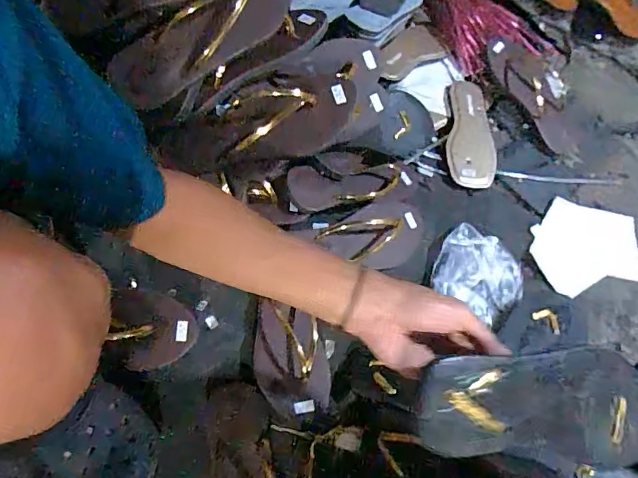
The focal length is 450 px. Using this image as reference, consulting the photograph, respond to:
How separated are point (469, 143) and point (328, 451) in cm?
56.4

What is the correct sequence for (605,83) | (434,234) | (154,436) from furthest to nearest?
(605,83) > (434,234) > (154,436)

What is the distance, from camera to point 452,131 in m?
0.809

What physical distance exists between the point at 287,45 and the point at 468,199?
1.280 ft

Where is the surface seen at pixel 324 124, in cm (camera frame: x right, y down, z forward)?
(0.6, -15.3, 60.0)

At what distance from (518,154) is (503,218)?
15.8cm

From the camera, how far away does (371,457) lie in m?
0.519

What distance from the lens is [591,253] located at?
2.466ft

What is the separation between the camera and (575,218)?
79.7 centimetres

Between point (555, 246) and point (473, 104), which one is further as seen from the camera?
point (473, 104)

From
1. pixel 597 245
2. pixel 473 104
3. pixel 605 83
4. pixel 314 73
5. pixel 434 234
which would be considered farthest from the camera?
pixel 605 83

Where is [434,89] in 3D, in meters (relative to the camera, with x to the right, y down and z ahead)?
(0.219, -0.286, 0.876)

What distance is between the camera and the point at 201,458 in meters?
0.506

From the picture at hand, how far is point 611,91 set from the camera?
95.8cm

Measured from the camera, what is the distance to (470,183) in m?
0.779

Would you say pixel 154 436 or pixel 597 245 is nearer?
pixel 154 436

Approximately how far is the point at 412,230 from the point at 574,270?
0.869 ft

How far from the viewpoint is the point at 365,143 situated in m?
0.662

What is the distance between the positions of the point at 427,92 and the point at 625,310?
489 mm

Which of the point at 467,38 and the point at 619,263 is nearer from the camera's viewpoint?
the point at 619,263

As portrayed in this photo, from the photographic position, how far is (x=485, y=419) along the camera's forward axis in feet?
1.120

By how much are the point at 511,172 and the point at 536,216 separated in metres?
0.092

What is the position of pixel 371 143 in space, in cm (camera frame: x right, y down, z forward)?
(7.7, -14.1, 66.9)
